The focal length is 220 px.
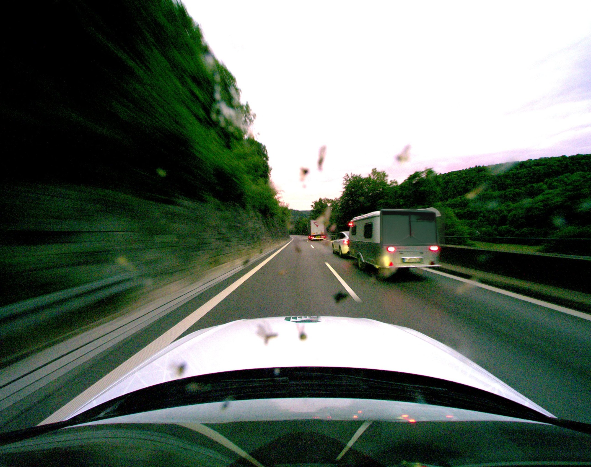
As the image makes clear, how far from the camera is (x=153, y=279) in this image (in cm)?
537

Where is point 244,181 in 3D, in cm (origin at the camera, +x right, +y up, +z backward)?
(-367, 328, -1456)

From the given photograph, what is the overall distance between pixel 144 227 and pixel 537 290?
30.5 feet

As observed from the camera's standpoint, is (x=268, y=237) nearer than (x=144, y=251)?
No

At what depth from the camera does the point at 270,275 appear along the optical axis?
8221mm

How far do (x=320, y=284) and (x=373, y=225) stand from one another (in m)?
2.62

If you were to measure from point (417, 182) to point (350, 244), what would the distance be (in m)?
47.5

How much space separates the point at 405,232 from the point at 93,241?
7.34 metres

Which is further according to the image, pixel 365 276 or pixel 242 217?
pixel 242 217

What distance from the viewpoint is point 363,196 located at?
64095 mm

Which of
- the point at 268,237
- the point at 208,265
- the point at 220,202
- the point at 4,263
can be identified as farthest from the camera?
the point at 268,237

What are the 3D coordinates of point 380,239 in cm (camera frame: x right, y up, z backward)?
(235, -22, -646)

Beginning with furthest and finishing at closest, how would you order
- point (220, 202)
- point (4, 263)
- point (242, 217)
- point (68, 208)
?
point (242, 217) → point (220, 202) → point (68, 208) → point (4, 263)

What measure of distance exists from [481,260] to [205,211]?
10637 millimetres

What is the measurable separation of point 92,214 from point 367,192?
62810mm

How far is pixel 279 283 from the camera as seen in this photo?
6838 millimetres

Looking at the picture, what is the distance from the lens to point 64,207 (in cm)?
455

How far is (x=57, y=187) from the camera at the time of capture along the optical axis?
493 cm

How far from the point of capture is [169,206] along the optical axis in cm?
716

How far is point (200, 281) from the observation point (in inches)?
290

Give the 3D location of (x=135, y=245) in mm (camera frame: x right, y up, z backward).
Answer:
(-3863, -310, -5193)

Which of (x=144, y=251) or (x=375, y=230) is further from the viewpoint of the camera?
(x=375, y=230)

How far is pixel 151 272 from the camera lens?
541 centimetres
